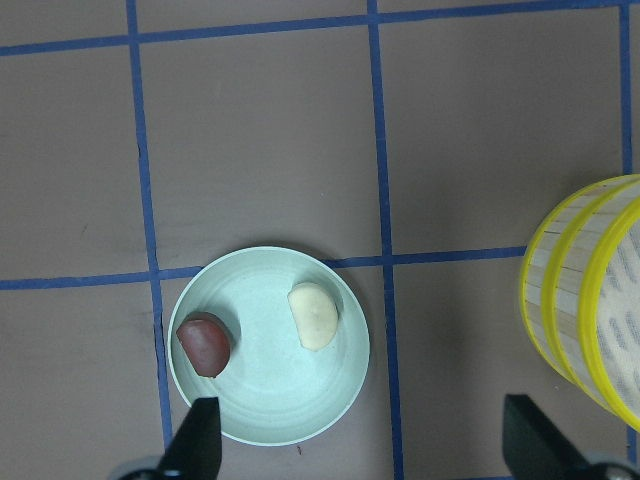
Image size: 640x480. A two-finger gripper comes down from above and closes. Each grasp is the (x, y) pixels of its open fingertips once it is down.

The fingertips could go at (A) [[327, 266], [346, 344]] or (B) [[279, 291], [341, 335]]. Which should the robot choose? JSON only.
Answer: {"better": "B", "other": "slips"}

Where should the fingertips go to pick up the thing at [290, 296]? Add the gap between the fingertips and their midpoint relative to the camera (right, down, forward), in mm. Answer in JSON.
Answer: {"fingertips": [[286, 319], [346, 301]], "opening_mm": 64, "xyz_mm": [-6, 70, 470]}

